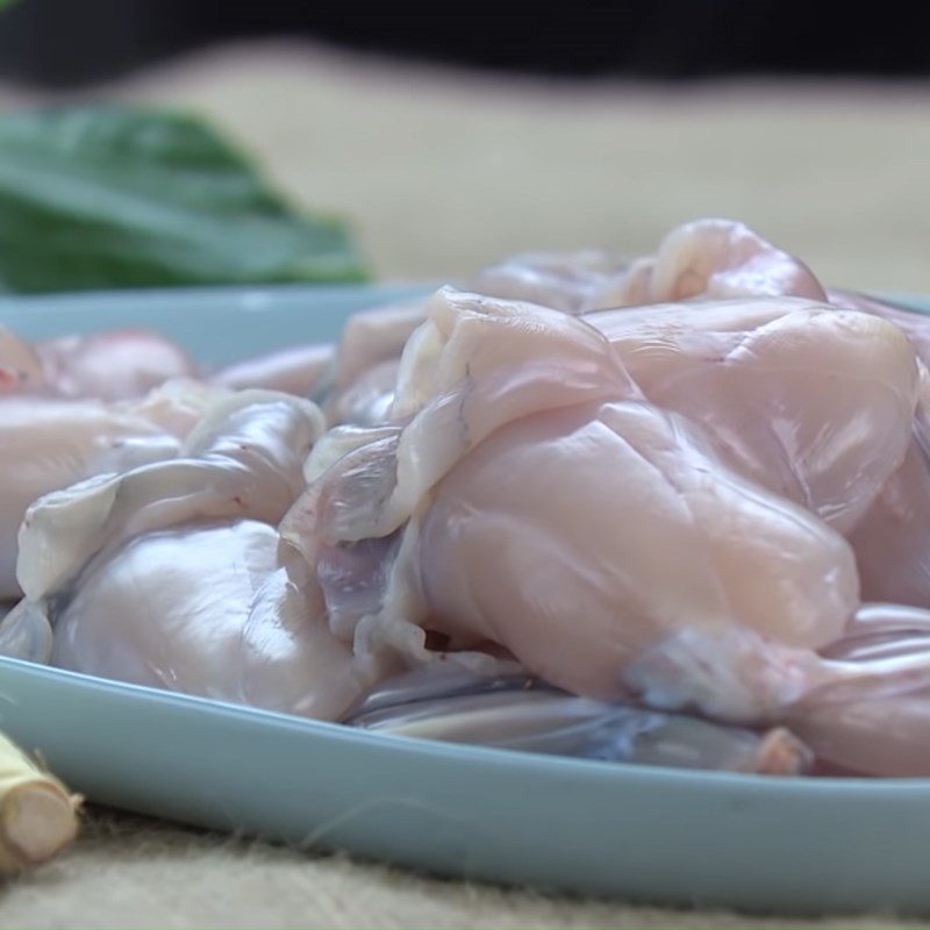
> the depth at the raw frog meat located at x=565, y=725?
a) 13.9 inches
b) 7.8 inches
a
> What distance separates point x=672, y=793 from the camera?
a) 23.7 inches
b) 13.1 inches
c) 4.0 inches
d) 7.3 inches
b
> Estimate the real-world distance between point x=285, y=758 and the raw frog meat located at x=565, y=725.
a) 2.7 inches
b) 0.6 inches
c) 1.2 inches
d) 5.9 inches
c
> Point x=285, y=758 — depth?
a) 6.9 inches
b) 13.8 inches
b
